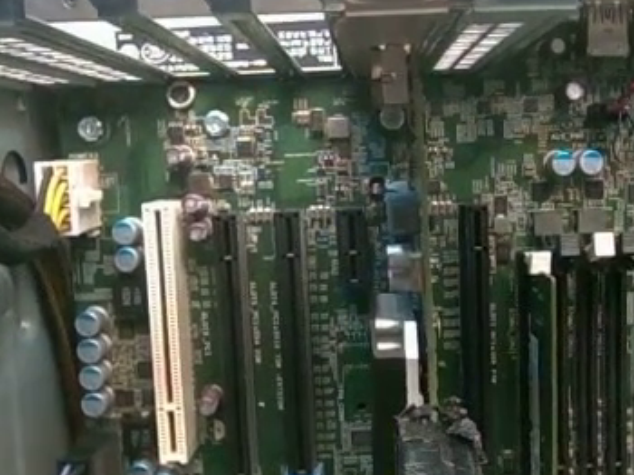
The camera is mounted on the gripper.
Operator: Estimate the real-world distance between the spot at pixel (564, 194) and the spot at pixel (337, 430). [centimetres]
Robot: 11.3 cm
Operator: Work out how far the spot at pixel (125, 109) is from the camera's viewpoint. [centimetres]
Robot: 24.3 cm
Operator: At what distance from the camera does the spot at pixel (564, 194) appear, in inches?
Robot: 9.2 in
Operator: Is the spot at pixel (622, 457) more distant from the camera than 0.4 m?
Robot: no
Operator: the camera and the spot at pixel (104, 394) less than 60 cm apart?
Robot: yes
